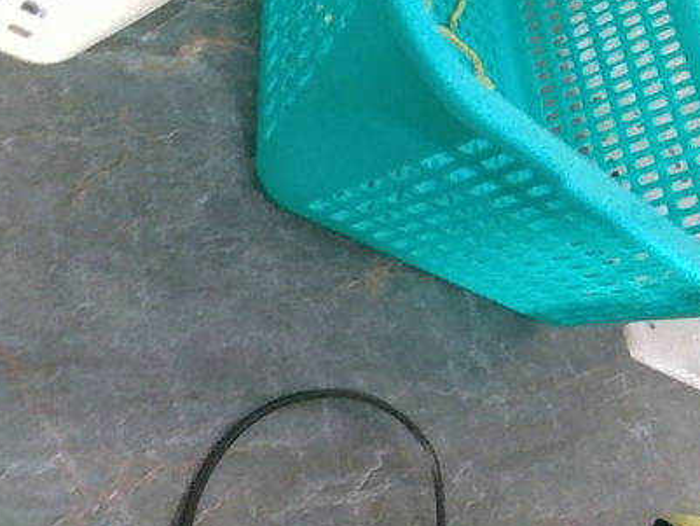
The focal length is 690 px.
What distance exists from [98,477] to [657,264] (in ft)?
0.649

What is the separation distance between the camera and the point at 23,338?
6.82 inches

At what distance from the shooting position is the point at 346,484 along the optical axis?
0.752ft

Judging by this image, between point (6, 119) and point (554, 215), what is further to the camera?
point (554, 215)

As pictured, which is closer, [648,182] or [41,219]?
[41,219]

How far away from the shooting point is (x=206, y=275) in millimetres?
224

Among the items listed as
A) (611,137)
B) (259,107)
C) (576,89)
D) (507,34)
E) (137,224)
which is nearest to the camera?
(137,224)

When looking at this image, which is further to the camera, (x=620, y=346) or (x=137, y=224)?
(x=620, y=346)

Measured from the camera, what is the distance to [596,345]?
0.393m

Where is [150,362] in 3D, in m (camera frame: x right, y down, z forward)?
(-0.058, 0.029, 0.196)

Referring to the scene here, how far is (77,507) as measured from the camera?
0.166 meters

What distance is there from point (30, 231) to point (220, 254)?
6.4 centimetres

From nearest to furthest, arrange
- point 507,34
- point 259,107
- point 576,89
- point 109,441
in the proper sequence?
point 109,441 → point 259,107 → point 576,89 → point 507,34

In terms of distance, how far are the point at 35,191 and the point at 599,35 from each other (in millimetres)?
349

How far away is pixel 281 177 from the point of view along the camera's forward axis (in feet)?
0.787

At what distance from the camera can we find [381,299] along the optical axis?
0.918 feet

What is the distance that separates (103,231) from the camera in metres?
0.203

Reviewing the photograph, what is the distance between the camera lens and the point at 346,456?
234mm

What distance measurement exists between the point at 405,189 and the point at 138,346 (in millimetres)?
96

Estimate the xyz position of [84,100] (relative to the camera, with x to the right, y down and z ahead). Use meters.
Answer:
(-0.085, -0.052, 0.217)

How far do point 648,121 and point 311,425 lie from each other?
26.4cm

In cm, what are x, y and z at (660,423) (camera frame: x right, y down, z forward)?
(18.2, 9.5, 41.1)

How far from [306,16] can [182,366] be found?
12.3cm
